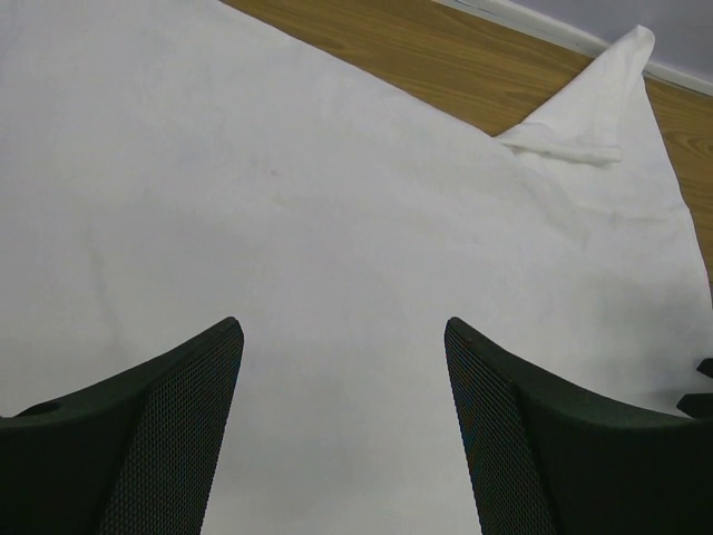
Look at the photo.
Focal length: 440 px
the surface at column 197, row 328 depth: 257 millimeters
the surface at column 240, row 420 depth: 254 millimeters
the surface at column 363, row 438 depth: 275 millimeters
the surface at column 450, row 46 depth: 366 millimeters
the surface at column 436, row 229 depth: 323 millimeters
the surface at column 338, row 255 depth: 294 millimeters
